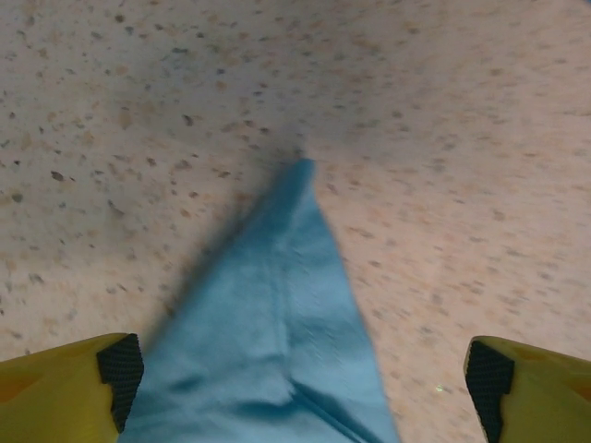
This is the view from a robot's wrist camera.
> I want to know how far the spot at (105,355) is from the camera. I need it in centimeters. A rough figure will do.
I'd estimate 8 centimeters.
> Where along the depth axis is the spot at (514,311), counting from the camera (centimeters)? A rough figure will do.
Approximately 16 centimeters.
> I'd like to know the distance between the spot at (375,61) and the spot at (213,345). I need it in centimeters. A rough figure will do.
Around 12 centimeters, point to point.
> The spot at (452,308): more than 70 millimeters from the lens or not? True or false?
True.
